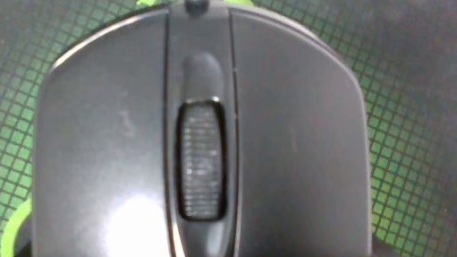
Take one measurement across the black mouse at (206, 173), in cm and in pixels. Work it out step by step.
Actual size ~ 5.3 cm
Endpoints: (33, 173), (368, 173)
Size in pixels = 368 - 33 = 335 px
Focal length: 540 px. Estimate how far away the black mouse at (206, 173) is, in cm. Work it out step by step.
Depth = focal length * actual size / size in pixels = 540 * 5.3 / 335 = 8.5 cm
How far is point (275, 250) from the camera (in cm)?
8.0
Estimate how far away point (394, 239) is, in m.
0.17
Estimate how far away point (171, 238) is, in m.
0.08
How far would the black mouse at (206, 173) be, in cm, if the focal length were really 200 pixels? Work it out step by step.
Depth = focal length * actual size / size in pixels = 200 * 5.3 / 335 = 3.2 cm
